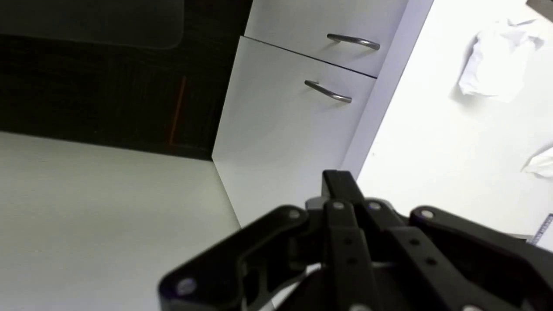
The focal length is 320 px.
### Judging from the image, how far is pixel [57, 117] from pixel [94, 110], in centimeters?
11 cm

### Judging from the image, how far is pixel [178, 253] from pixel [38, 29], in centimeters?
50 cm

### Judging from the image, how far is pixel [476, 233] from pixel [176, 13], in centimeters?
35 cm

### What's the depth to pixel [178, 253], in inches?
27 in

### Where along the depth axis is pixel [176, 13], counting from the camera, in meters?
0.35 m

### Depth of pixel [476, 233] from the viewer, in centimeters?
11 cm

